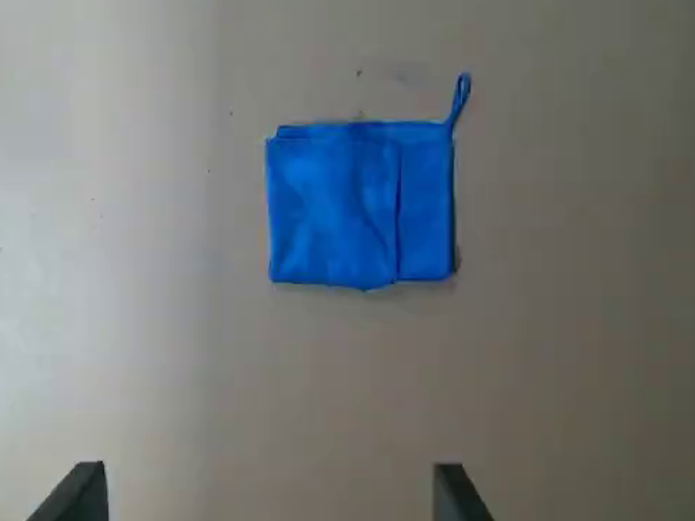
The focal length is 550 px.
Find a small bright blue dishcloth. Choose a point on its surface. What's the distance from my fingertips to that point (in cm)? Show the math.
Where the fingertips would meet: at (274, 468), depth ~ 15.6 cm
Small bright blue dishcloth: at (361, 193), depth ~ 50.5 cm
Forward = object depth - fingertip depth = 50.5 - 15.6 = 34.9 cm
Right of the fingertips ~ 6.1 cm
Down from the fingertips ~ -12.9 cm
Straight-line distance = sqrt(forward**2 + right**2 + down**2) = sqrt(34.9**2 + 6.1**2 + (-12.9)**2) = 37.7 cm
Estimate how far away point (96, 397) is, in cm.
56.6
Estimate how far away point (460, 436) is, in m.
0.555
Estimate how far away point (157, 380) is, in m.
0.559
